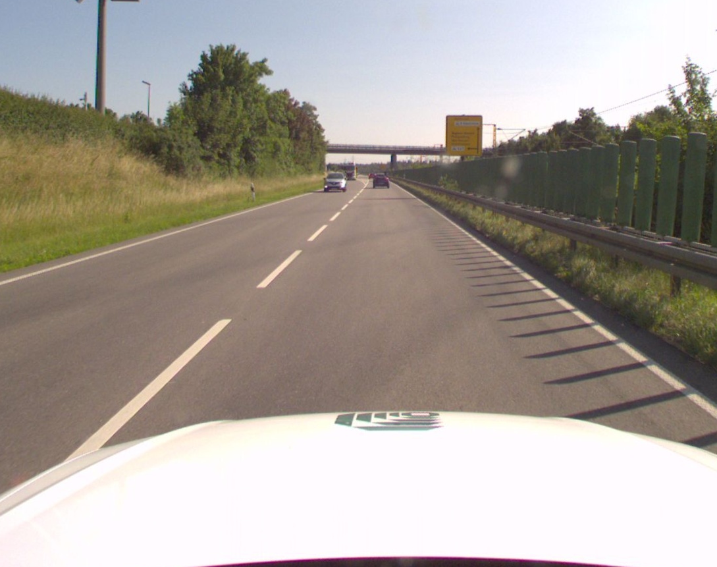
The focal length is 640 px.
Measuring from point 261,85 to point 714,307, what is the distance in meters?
50.1

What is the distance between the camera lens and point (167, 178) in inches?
1220

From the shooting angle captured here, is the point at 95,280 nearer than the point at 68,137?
Yes

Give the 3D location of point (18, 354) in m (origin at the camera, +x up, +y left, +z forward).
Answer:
(-0.56, 2.87, 5.71)

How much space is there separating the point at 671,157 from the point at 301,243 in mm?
8198

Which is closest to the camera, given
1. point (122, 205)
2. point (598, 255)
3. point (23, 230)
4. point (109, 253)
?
point (598, 255)

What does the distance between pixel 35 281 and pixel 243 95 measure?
40.0 meters

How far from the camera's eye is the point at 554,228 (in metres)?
11.2

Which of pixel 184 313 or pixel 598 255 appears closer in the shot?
pixel 184 313

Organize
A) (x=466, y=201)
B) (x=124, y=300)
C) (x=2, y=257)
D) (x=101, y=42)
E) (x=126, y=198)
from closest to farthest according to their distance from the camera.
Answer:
(x=124, y=300), (x=2, y=257), (x=126, y=198), (x=466, y=201), (x=101, y=42)

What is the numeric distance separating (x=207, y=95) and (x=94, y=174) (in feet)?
53.4

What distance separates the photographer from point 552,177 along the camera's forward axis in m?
12.8

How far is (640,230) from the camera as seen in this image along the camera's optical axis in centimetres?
837

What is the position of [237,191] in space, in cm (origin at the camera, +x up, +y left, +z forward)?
(499, 651, 3458)

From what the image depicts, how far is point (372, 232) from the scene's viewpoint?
16385 millimetres

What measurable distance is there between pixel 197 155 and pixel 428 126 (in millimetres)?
14472

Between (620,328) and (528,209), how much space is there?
929 cm

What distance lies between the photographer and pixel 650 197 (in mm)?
8225

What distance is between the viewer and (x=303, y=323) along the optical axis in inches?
264

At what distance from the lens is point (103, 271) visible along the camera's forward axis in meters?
10.4

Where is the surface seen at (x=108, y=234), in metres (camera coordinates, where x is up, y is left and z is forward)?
(1.15, 5.69, 14.87)

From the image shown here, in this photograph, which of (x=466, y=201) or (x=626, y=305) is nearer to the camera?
(x=626, y=305)

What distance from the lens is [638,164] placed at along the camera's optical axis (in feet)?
27.0
